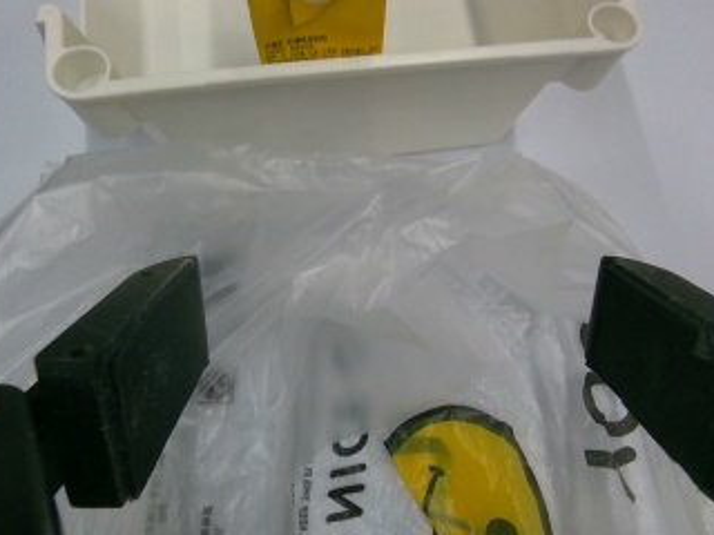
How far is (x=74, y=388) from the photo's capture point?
2.55 inches

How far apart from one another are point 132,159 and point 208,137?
0.04 meters

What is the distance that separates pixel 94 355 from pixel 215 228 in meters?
0.10

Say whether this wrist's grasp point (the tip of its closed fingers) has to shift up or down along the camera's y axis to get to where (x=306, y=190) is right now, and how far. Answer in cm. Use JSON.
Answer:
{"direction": "up", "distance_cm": 3.4}

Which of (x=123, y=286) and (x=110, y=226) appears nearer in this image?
(x=123, y=286)

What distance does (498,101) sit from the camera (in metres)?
0.19

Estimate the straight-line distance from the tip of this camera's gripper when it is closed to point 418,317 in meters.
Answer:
0.09

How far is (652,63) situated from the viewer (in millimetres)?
252

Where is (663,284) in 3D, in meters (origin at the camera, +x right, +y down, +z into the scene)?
(0.049, 0.003, 0.076)

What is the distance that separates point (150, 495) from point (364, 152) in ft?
0.54

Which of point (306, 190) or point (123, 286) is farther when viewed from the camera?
point (306, 190)

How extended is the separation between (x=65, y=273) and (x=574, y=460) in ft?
0.64

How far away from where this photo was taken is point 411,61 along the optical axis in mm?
152

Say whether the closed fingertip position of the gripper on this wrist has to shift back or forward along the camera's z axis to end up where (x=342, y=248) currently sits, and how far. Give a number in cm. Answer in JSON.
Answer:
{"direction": "forward", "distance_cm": 5.9}

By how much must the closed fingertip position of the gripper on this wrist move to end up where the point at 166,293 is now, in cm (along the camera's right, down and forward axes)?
(-4.5, -0.4, -2.8)

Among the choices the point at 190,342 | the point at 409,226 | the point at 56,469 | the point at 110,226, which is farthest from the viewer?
the point at 409,226

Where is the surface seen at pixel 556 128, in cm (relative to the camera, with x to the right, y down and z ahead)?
(10.0, -7.0, 23.8)

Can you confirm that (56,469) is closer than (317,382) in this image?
Yes

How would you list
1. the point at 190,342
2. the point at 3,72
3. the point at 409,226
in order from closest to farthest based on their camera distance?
the point at 190,342, the point at 409,226, the point at 3,72

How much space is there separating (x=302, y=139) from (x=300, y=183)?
0.04 m

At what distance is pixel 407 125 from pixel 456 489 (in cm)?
14.6

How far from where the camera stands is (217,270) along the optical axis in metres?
0.17

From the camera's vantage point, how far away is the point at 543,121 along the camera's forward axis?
0.24m

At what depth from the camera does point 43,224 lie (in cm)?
14.6

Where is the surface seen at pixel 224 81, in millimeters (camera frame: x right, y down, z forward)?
(-40, -57, 148)

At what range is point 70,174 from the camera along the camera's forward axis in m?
0.15

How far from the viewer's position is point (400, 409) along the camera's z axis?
0.20 m
